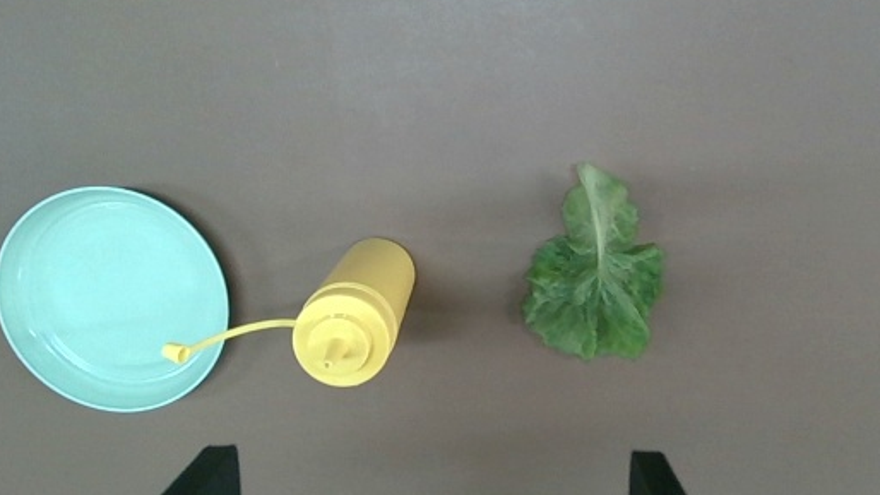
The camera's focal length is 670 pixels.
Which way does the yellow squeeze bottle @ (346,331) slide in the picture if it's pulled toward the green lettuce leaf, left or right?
right
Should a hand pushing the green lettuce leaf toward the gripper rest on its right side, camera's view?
yes
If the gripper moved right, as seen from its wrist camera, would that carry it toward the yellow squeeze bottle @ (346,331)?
no
